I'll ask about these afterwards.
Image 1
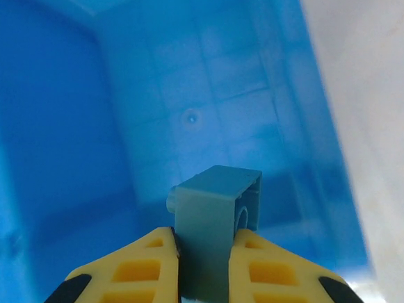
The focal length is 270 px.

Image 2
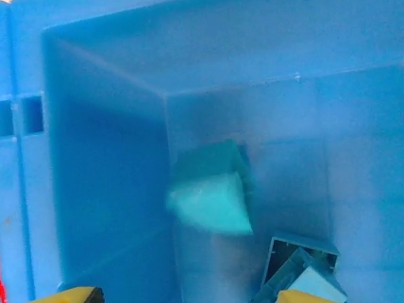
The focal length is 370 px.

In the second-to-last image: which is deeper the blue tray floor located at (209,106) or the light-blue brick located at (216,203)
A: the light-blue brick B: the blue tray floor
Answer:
B
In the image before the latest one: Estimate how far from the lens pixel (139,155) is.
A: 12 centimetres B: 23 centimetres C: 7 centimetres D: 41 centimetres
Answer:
B
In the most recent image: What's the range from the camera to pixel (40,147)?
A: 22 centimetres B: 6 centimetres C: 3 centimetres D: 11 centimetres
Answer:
D
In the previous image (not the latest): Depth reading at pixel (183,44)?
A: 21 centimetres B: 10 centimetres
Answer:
A
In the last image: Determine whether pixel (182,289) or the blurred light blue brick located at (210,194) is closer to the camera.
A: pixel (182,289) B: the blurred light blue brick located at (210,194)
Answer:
B
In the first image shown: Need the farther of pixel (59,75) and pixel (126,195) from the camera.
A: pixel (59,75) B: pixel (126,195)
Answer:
B
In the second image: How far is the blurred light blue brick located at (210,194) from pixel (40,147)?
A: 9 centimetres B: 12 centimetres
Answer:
A
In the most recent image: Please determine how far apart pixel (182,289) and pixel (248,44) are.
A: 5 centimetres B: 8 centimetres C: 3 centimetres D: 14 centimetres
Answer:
D
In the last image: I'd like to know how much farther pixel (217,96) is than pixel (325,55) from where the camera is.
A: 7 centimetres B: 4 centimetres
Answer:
B
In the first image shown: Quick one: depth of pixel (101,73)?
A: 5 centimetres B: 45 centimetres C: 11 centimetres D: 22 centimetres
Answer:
D
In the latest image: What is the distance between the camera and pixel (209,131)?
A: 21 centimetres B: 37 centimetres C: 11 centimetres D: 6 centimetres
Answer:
A
